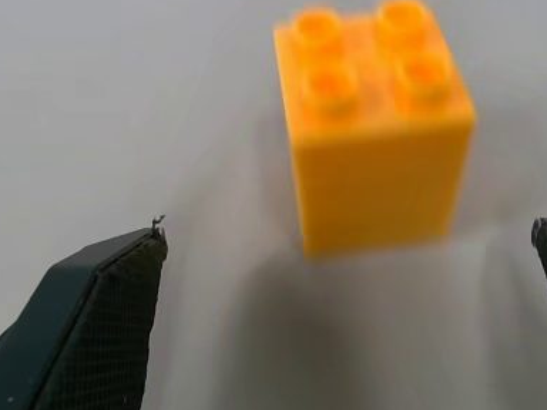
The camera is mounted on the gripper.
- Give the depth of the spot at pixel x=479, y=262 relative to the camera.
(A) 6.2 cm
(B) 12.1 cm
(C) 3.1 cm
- (B)
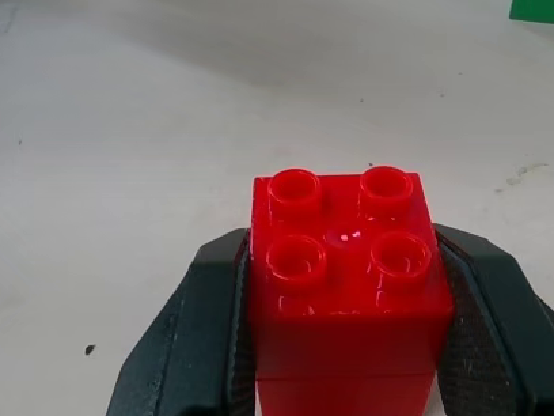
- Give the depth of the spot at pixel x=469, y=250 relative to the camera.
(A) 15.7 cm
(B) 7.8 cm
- (B)
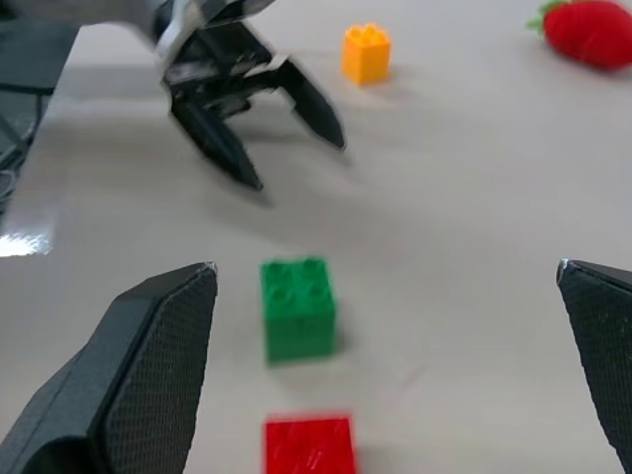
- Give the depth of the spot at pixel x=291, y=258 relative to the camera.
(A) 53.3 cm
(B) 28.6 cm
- (B)
